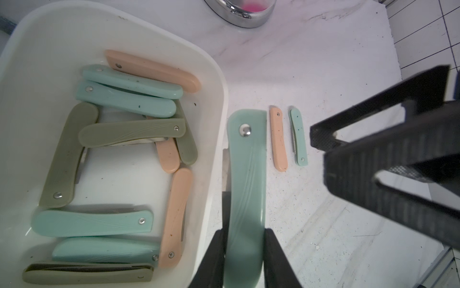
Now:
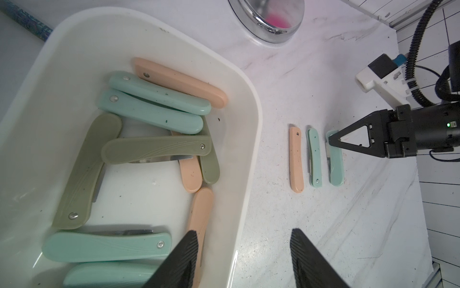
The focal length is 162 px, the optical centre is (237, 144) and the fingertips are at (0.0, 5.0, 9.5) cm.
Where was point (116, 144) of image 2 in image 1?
[91, 128]
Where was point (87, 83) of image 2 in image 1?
[61, 75]
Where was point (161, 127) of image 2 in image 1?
[136, 112]
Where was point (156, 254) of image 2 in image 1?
[137, 230]
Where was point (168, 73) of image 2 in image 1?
[137, 62]
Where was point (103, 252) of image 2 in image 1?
[88, 228]
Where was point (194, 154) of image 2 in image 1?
[169, 136]
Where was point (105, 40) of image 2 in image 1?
[72, 34]
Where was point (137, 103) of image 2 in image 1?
[110, 91]
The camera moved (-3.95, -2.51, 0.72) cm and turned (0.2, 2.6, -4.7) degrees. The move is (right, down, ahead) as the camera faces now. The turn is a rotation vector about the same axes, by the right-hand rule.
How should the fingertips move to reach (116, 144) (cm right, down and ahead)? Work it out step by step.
Match in image 1: (91, 128)
Lens distortion: small
Corrected for the turn = (91, 128) rotated by (-0.2, -2.6, 4.7) degrees = (79, 115)
Parallax in x = 79 - 116 = -37 px
Pixels from centre = 79 - 237 = -158 px
Depth = (focal length × move right - pixels from centre × move ahead) / parallax = (162 × (-3.95) - (-158) × 0.72) / (-37) = (-639.9 - (-113.76)) / (-37) = -526.14 / (-37) = 14.2 cm
Right of the camera = (x - centre x) × depth / focal length = (116 - 237) × 14.2 / 162 = -10.6 cm
Down from the camera = (y - centre y) × depth / focal length = (144 - 144) × 14.2 / 162 = 0.0 cm
From the fingertips = (right, down, depth) - fingertips = (-10.6, 0.0, 14.2) - (0.0, 5.0, 9.5) = (-10.6, -5.0, 4.7) cm
Between the fingers? no
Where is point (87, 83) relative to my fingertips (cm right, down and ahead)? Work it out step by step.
Match in image 1: (61, 75)
Lens distortion: small
Corrected for the turn = (61, 75) rotated by (-0.2, -2.6, 4.7) degrees = (51, 57)
Parallax in x = 51 - 87 = -36 px
Pixels from centre = 51 - 237 = -186 px
Depth = (focal length × move right - pixels from centre × move ahead) / parallax = (162 × (-3.95) - (-186) × 0.72) / (-36) = (-639.9 - (-133.92)) / (-36) = -505.98 / (-36) = 14.1 cm
Right of the camera ≈ -13.2 cm
Down from the camera ≈ -5.0 cm
From the fingertips = (right, down, depth) - fingertips = (-13.2, -5.0, 14.1) - (0.0, 5.0, 9.5) = (-13.2, -10.0, 4.6) cm
Between the fingers? no
